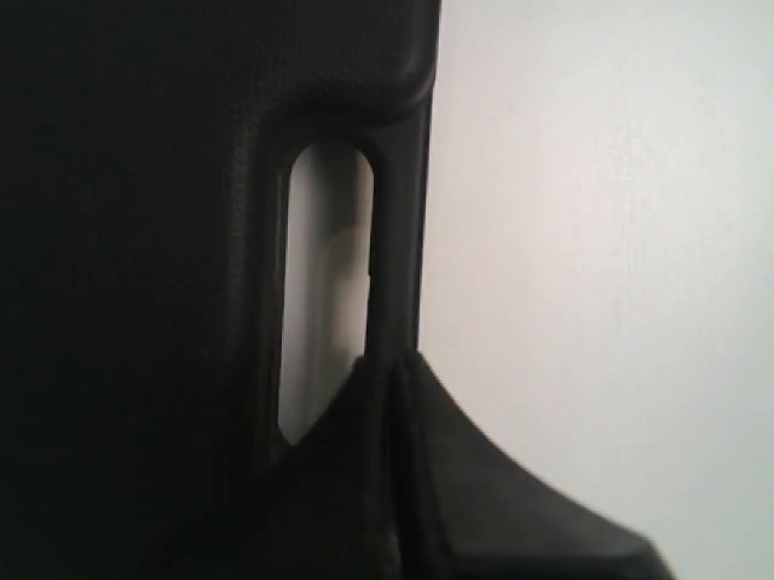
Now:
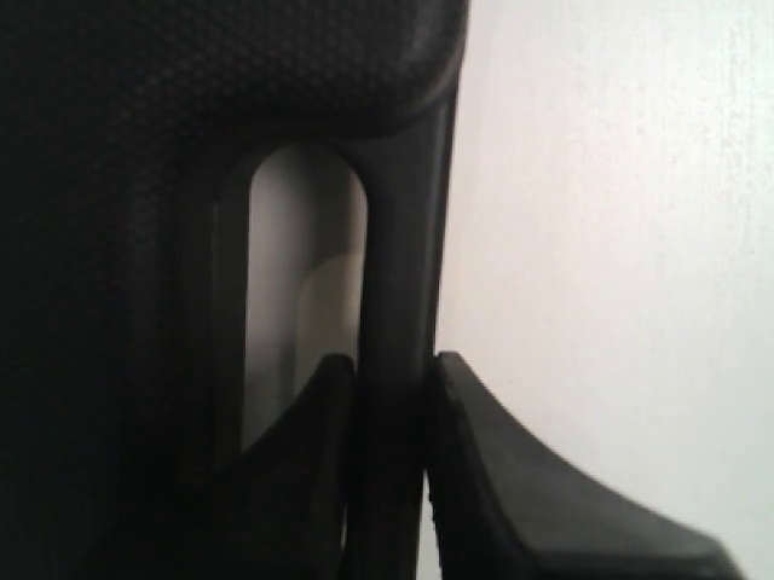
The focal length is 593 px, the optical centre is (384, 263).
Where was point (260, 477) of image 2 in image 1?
on the gripper
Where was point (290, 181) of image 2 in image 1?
[316, 173]
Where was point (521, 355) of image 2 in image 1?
[483, 299]
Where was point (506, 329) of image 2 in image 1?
[471, 279]
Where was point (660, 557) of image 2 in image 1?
on the gripper
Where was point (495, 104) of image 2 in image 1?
[456, 119]
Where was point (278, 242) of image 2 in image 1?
[307, 216]
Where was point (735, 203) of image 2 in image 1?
[624, 185]
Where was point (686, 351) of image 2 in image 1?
[600, 293]
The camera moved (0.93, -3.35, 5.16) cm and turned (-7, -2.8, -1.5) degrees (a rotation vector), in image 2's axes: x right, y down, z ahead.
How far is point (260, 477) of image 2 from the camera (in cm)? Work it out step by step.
Same point in image 1: it moves with the camera, so can't triangulate
Depth by eye ≈ 7.0 cm
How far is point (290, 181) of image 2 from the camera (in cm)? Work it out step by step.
Same point in image 1: (316, 173)
Lens distortion: small
Corrected for the turn = (316, 173) rotated by (7, 2.8, 1.5) degrees = (347, 96)
Shift in y = 96 - 181 = -85 px
Pixels from centre = 96 - 263 = -167 px
Depth = (focal length * move down - pixels from centre * move ahead) / shift = (593 * (-3.35) - (-167) * 5.16) / (-85) = (-1986.55 - (-861.72)) / (-85) = -1124.83 / (-85) = 13.2 cm
